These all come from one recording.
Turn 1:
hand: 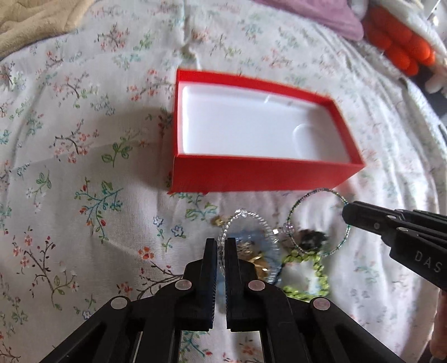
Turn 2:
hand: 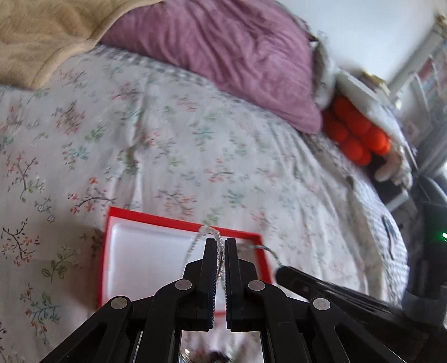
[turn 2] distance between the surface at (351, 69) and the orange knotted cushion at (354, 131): 79 cm.
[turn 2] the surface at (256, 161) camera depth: 41 cm.
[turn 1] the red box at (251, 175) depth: 16 cm.
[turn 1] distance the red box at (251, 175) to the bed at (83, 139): 16 cm.
